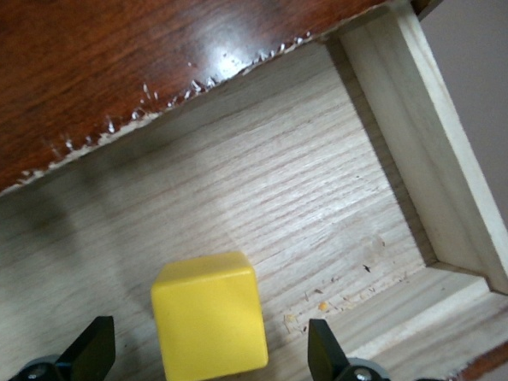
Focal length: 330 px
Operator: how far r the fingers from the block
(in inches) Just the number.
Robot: 0.7
